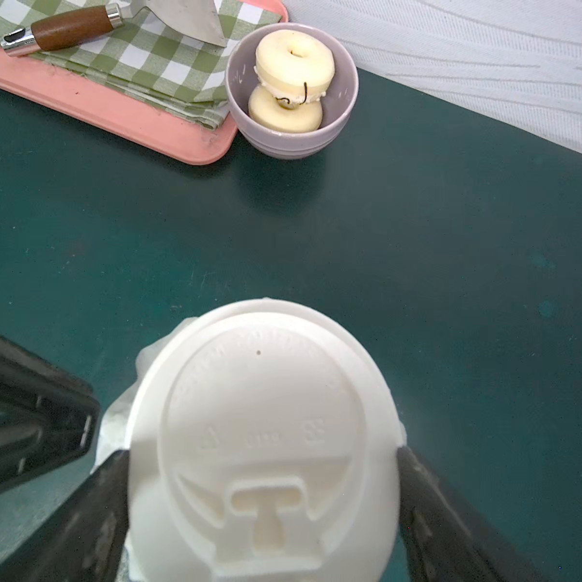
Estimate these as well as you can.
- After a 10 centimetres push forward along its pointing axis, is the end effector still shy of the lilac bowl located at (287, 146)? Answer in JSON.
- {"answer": true}
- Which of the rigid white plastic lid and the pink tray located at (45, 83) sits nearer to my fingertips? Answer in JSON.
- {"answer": "rigid white plastic lid"}
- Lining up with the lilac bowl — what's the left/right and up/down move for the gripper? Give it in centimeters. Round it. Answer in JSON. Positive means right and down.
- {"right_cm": 3, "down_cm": -6}
